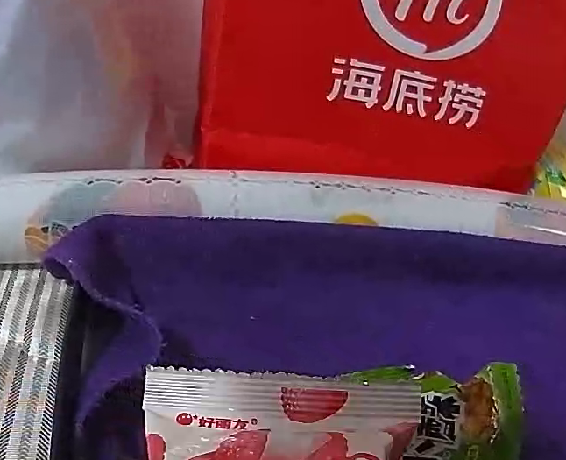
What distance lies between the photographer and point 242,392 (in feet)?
0.365

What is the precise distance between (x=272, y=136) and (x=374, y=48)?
0.077 m

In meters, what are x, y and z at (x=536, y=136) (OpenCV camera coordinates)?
(0.165, -0.068, 0.325)

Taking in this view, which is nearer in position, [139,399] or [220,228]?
[139,399]

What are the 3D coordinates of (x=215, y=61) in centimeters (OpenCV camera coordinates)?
(-3.5, -9.2, 28.2)

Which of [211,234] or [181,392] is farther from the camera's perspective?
[211,234]

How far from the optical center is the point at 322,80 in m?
0.294

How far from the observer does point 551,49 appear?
0.291 metres

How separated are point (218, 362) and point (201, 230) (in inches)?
2.43

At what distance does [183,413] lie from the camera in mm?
107

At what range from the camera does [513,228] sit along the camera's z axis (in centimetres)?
29.3

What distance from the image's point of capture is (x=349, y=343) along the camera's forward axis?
0.236 metres

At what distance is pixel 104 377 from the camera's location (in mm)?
166

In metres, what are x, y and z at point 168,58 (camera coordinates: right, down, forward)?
(-0.081, -0.127, 0.374)

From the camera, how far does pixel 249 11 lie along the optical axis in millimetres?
268

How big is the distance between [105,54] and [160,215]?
0.096 metres

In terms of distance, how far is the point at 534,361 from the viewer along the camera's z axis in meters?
0.248

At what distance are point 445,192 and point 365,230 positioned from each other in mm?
61

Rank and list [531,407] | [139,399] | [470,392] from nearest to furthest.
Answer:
1. [470,392]
2. [139,399]
3. [531,407]

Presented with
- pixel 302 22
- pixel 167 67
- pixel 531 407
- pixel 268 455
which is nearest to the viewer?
pixel 268 455

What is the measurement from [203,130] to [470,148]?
6.40 inches

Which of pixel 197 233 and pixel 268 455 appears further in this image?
pixel 197 233

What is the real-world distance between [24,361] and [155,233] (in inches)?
3.14
